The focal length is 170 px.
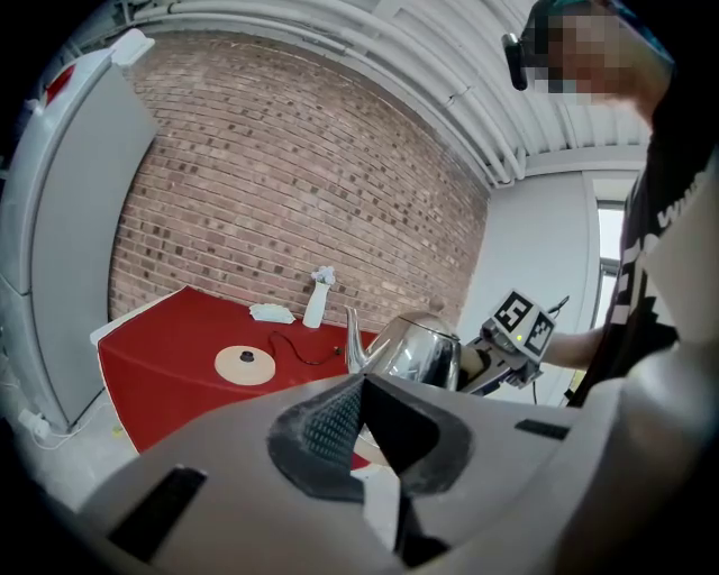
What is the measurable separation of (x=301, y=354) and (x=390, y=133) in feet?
4.86

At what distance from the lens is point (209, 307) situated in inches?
23.30

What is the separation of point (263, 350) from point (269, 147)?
100.0cm

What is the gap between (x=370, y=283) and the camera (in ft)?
3.60

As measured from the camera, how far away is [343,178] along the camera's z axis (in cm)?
90.0

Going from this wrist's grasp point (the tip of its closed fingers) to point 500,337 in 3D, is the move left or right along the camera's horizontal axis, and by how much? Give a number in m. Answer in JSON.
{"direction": "right", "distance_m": 0.205}

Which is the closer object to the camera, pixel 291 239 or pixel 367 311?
pixel 291 239

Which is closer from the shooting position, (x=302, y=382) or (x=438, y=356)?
(x=438, y=356)

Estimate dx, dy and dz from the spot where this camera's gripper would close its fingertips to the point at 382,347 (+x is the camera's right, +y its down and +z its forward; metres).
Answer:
(0.020, 0.024, 0.099)

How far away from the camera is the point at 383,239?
108.6cm

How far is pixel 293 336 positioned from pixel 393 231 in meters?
0.89

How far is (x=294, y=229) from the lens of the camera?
0.84m

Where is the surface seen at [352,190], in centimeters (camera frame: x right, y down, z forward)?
(-4.9, -58.5, 93.7)

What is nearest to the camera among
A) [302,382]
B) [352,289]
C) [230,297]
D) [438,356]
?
[438,356]

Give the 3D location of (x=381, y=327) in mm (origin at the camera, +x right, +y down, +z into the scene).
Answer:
(152, 291, 1199)

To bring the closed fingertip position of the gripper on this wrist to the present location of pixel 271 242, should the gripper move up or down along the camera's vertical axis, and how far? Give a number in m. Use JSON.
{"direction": "up", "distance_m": 0.289}

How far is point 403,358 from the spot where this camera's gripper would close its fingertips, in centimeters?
9.3

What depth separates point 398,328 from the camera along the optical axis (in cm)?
21.1

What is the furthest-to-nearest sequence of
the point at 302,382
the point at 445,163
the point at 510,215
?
the point at 510,215 > the point at 445,163 > the point at 302,382

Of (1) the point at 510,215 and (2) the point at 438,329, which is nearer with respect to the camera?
(2) the point at 438,329

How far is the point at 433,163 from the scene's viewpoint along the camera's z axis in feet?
3.83

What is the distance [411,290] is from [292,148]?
3.999 ft

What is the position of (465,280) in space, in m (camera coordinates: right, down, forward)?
(1.069, -0.072, 1.560)

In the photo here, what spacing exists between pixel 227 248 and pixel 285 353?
24.47 inches

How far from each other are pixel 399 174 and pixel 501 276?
1343 millimetres

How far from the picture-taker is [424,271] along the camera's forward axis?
4.215ft

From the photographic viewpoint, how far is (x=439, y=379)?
0.596 ft
